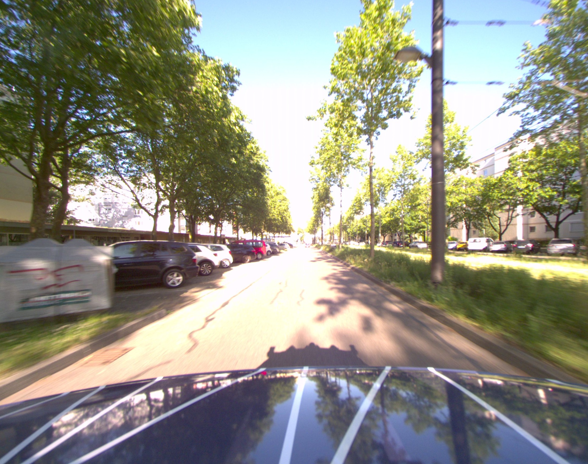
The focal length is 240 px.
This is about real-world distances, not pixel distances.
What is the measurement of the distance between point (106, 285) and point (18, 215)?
113ft

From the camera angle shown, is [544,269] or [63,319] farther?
[544,269]

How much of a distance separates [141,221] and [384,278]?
226 feet

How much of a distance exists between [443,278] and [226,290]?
695 centimetres

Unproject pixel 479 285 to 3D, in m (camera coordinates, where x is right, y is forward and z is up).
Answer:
(3.95, 4.90, -1.14)

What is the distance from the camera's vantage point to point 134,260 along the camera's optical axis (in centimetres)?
787

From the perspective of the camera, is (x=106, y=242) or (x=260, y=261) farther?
(x=106, y=242)

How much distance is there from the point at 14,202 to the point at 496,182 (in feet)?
180

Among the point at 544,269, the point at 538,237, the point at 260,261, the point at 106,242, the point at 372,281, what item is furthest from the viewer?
the point at 538,237

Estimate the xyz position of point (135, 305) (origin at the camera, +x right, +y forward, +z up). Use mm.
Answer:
(-4272, 6727, -2008)

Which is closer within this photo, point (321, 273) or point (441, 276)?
point (441, 276)

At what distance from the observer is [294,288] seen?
869 cm

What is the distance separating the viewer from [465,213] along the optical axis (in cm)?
4089

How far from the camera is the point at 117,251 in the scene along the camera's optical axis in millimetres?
7814

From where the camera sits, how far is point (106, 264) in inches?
199

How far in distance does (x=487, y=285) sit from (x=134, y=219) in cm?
7305

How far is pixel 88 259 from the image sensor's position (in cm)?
481

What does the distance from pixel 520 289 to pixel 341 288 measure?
195 inches

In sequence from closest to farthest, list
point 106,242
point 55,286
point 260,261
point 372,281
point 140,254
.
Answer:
1. point 55,286
2. point 140,254
3. point 372,281
4. point 260,261
5. point 106,242

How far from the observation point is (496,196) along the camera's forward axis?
94.3ft

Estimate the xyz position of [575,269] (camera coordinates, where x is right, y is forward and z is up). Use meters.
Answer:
(12.70, 10.22, -1.68)

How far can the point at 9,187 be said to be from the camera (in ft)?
88.9

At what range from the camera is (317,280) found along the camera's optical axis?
10272mm
